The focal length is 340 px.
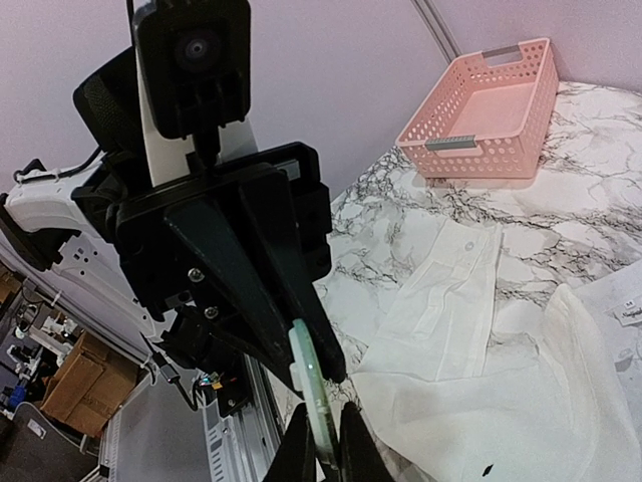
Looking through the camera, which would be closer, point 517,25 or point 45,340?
point 517,25

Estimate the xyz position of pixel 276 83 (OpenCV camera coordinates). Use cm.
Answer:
(-8.5, -28.8, 58.8)

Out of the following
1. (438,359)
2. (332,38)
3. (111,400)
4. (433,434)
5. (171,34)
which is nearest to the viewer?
(171,34)

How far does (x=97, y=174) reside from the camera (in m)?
0.242

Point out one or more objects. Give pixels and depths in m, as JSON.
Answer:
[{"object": "pink basket", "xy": [487, 105], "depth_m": 0.559}]

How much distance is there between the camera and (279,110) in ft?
1.997

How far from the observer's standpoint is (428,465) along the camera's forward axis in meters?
0.235

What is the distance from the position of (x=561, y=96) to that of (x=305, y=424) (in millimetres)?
618

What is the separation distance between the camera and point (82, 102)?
6.48 inches

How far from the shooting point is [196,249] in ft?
0.354

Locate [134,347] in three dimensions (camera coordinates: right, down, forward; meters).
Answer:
(-0.450, 0.261, 0.710)

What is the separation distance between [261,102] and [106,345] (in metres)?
0.684

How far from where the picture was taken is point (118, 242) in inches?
4.68

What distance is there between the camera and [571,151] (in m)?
0.372

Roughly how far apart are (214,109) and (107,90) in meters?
0.098

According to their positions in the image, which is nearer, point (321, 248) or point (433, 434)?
point (321, 248)

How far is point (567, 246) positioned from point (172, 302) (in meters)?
0.369

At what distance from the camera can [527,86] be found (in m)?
0.515
